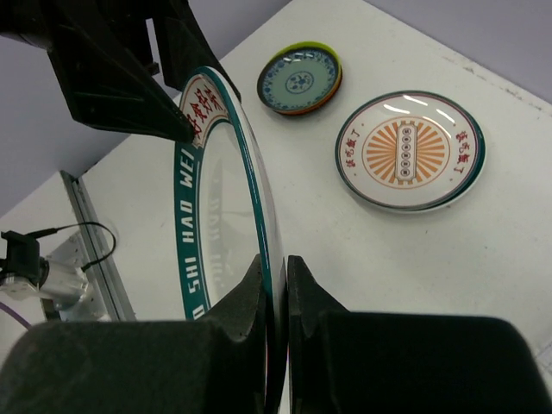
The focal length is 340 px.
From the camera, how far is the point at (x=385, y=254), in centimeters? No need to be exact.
47cm.

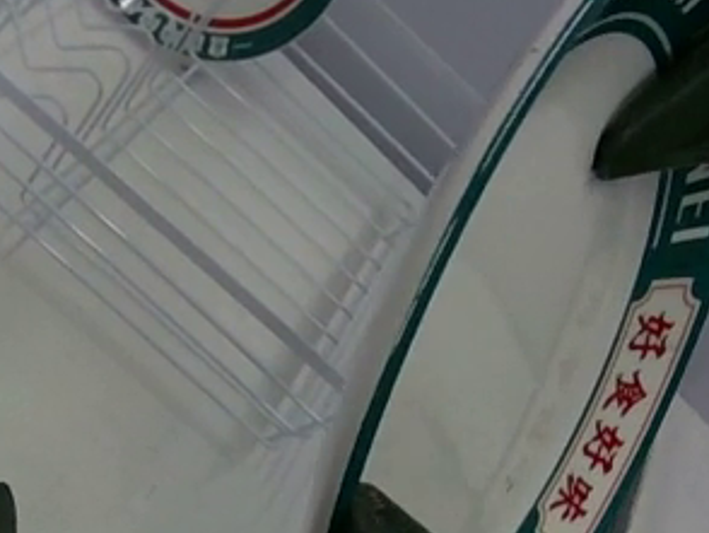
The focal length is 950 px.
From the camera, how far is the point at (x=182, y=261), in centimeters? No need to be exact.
60cm.

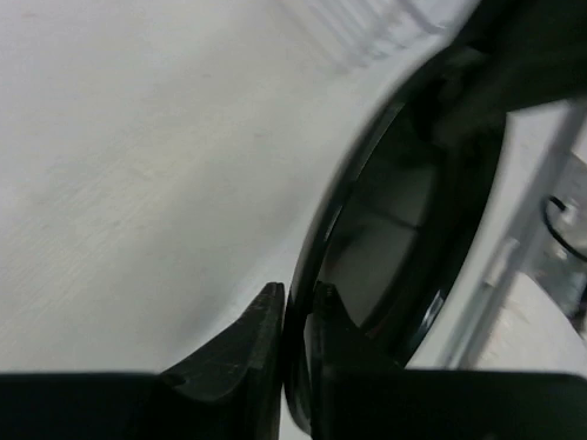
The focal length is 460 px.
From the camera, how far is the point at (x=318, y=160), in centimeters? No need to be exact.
42cm.

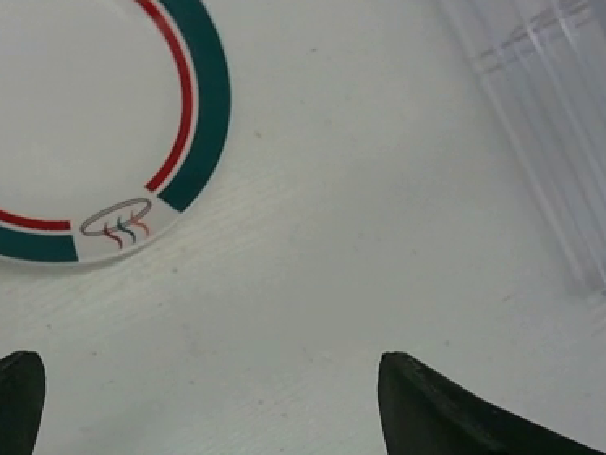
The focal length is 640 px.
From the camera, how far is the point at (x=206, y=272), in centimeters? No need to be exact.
36cm.

